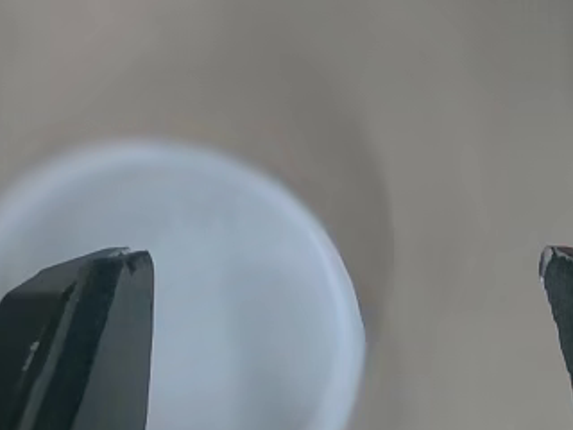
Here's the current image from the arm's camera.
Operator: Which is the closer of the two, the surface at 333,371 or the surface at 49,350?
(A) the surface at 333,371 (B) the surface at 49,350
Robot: B
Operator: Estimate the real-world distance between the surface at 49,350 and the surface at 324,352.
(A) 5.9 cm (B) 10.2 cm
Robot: A
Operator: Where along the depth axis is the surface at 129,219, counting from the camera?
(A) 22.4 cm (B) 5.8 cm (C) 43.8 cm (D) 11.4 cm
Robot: D
